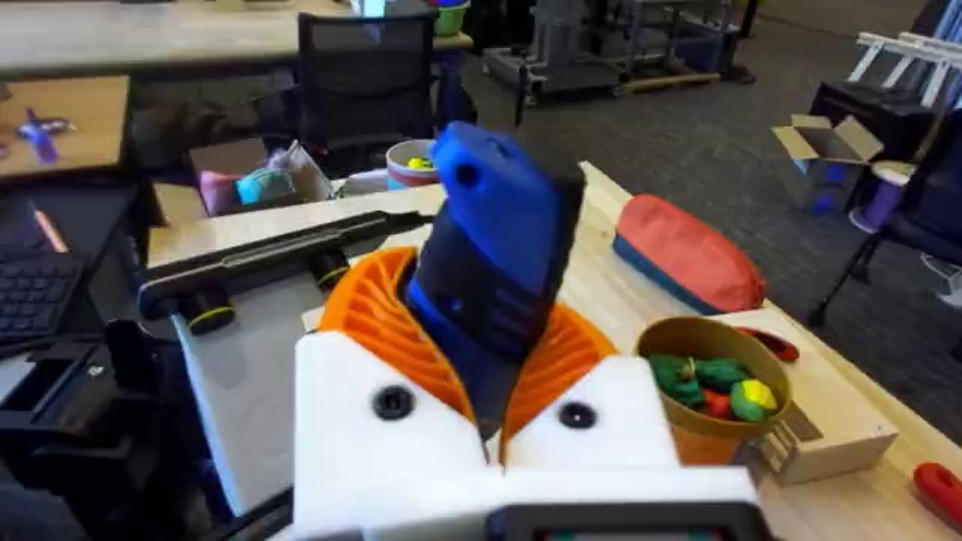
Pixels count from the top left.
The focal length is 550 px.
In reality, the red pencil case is 4.0 inches wide.
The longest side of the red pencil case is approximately 9.1 inches.
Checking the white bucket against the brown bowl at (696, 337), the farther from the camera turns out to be the white bucket.
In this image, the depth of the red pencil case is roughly 28.8 inches.
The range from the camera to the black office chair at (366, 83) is 75.1 inches.
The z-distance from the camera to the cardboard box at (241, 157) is 45.0 inches.
